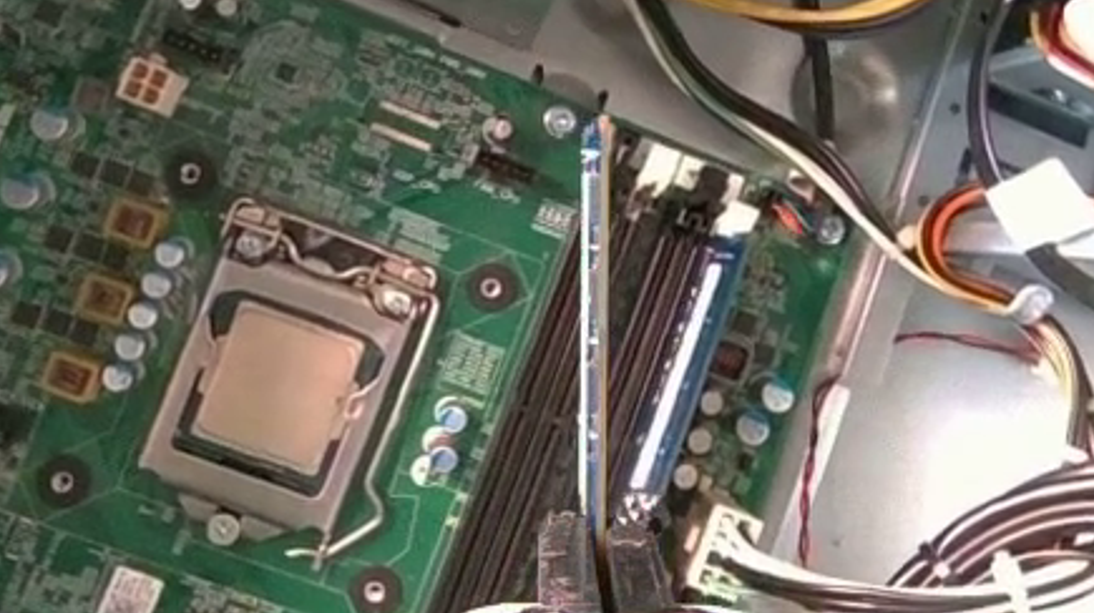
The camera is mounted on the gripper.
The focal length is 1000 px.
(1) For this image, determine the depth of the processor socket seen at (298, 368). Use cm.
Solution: Close to 22.7 cm.
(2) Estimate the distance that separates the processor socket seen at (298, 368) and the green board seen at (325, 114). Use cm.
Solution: About 5.9 cm apart.
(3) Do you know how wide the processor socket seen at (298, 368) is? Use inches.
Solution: Around 2.0 in, I'd say.
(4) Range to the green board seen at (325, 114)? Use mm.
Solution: That's 237 mm.
